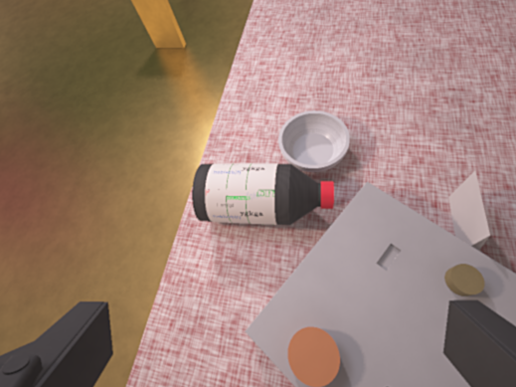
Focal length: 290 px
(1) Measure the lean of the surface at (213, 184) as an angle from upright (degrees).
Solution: around 80 degrees
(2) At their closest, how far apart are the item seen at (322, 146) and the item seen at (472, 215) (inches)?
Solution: around 4.8 in
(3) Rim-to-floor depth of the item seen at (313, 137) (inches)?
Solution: around 1.1 in
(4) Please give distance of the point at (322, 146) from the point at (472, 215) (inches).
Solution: around 7.0 in
